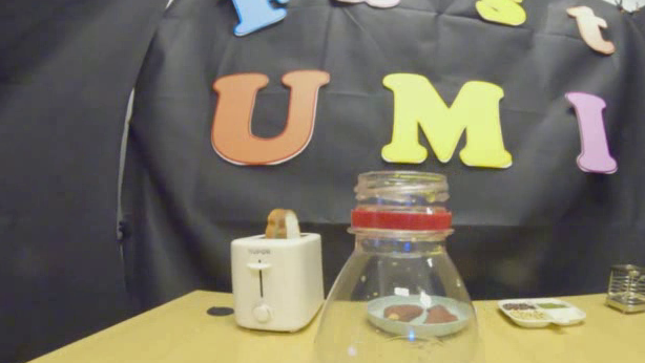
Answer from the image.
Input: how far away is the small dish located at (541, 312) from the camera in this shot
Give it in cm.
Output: 50.2
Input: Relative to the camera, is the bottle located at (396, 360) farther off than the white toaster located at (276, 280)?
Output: no
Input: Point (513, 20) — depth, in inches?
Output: 37.0
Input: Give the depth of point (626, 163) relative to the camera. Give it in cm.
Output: 79.1
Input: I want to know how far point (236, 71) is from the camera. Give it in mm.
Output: 943
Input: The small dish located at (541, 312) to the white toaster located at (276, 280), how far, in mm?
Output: 490
